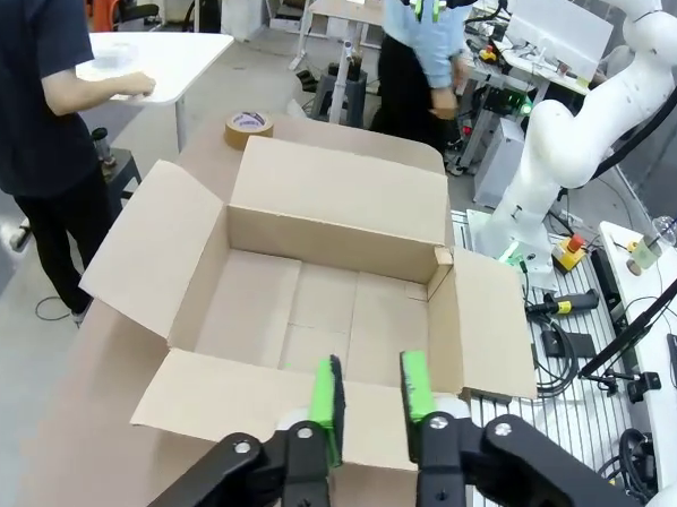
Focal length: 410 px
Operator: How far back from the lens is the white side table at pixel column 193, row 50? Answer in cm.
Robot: Seen from the camera, the white side table at pixel column 193, row 50 lies at a depth of 126.8 centimeters.
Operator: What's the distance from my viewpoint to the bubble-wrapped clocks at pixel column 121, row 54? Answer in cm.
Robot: The camera sees the bubble-wrapped clocks at pixel column 121, row 54 at a depth of 114.9 centimeters.
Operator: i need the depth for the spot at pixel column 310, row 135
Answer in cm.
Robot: The spot at pixel column 310, row 135 has a depth from the camera of 95.5 centimeters.
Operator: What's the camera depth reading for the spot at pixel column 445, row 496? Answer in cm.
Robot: The photo places the spot at pixel column 445, row 496 at a depth of 7.4 centimeters.
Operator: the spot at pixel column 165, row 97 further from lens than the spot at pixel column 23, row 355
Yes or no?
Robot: No.
